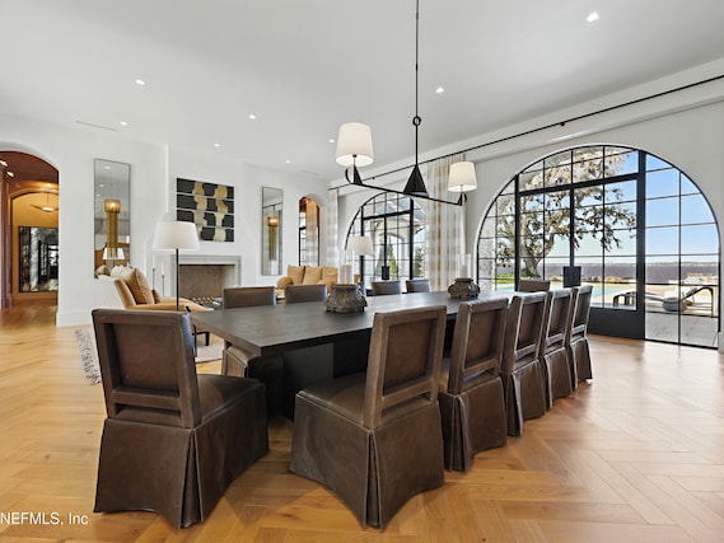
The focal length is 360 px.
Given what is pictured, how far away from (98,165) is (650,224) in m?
8.07

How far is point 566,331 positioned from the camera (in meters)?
2.72

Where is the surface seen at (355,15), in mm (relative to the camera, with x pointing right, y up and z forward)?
(-55, 2099, 2940)

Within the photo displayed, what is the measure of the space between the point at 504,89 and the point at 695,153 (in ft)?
7.10

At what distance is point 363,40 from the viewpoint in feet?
10.7

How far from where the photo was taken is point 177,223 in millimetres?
3760

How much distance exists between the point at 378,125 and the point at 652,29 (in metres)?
3.16

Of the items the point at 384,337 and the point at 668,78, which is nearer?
the point at 384,337

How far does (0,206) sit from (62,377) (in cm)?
745

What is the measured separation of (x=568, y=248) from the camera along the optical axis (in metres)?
5.12

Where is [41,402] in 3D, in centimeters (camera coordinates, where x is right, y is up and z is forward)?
(-220, -90, 242)

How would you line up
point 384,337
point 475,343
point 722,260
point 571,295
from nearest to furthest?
point 384,337 < point 475,343 < point 571,295 < point 722,260

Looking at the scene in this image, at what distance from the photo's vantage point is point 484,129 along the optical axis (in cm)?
550

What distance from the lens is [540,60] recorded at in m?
3.63

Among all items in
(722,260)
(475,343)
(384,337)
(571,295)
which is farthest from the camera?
(722,260)

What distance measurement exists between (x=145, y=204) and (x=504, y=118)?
20.0ft

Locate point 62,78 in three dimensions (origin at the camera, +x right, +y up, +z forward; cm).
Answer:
(-337, 218, 398)

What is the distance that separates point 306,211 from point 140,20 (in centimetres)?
665

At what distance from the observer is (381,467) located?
132 centimetres

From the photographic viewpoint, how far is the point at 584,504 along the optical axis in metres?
1.46

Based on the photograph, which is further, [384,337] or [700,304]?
[700,304]

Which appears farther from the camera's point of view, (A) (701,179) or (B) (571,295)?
(A) (701,179)

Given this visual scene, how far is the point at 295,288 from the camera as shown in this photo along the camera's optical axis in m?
2.89
